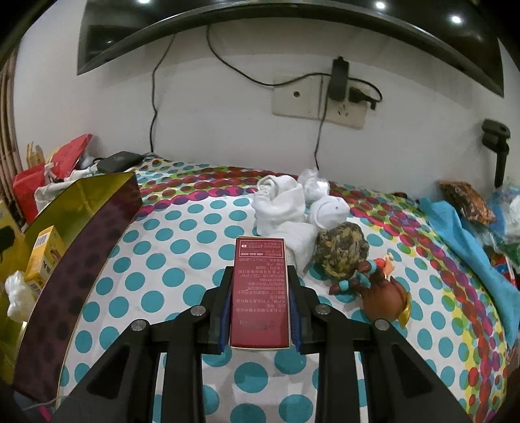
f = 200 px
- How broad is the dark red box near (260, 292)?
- Close to 2.8 cm.
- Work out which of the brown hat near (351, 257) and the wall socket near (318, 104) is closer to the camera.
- The nearer one is the brown hat.
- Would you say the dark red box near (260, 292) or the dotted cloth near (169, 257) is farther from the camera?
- The dotted cloth is farther.
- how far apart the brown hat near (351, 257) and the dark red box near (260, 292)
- About 10.2 cm apart.
